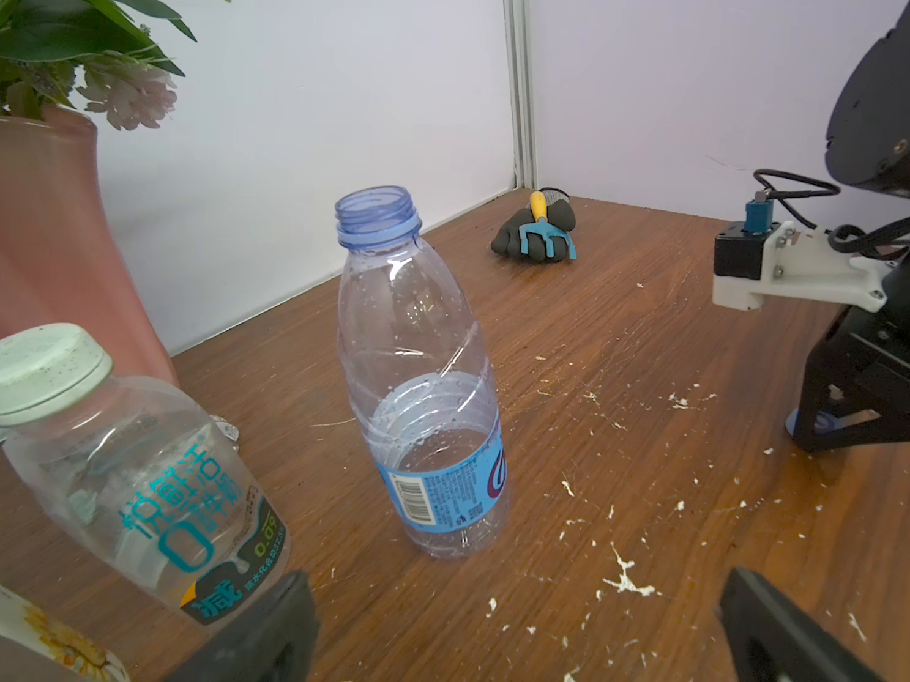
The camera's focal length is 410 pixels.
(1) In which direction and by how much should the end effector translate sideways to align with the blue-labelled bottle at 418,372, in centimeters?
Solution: Left: 4 cm
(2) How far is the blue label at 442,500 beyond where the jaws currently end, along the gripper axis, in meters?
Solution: 0.09 m
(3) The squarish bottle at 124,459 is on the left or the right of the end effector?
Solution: Left
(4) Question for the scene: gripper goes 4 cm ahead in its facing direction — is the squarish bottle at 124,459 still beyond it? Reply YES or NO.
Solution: YES
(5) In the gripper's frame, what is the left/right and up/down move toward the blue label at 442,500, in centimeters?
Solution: Left: 3 cm, then down: 7 cm
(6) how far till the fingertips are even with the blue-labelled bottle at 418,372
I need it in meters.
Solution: 0.09 m
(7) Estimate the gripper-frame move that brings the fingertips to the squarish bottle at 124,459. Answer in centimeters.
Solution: Left: 16 cm, then down: 3 cm, then forward: 7 cm
